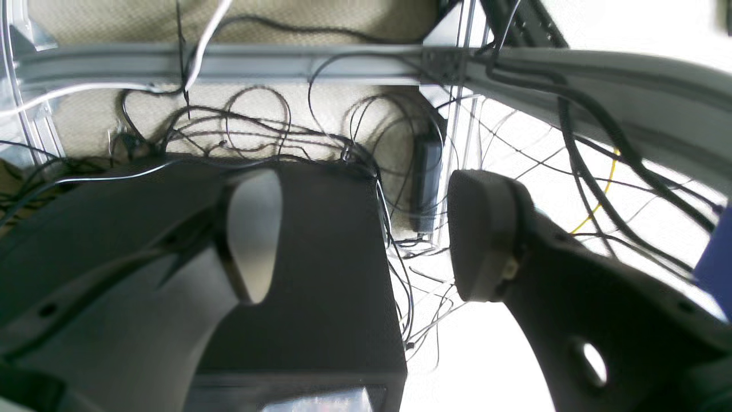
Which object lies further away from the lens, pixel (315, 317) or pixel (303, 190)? pixel (303, 190)
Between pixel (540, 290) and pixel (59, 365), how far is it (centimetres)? 9.6
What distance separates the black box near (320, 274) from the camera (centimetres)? 32.7
